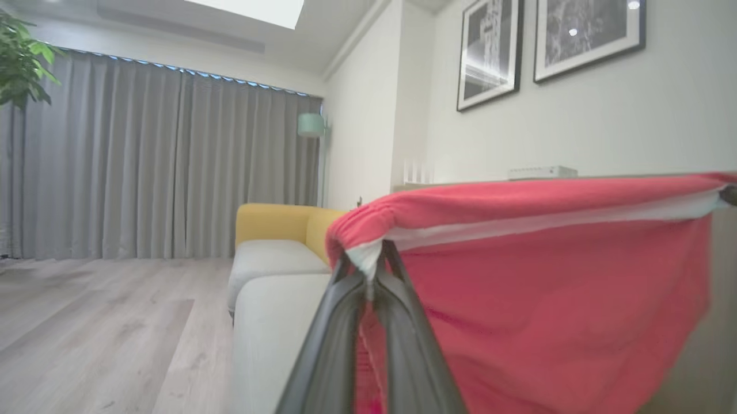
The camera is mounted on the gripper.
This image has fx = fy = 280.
Looking at the spot at pixel column 84, row 252 and the spot at pixel column 305, row 304, what sits nearer the lens is the spot at pixel column 305, row 304.
Looking at the spot at pixel column 178, row 383 and the spot at pixel column 122, row 148, what sits nearer the lens is the spot at pixel column 178, row 383.
Looking at the spot at pixel column 596, row 137 and the spot at pixel column 140, row 323, what sits nearer the lens is the spot at pixel column 596, row 137.
